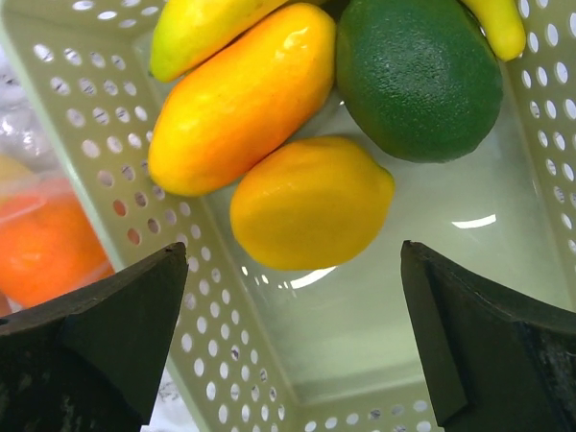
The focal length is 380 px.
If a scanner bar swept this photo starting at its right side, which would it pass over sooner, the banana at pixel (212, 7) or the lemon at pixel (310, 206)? The lemon.
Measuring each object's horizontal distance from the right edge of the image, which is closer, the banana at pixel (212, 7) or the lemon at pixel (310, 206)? The lemon.
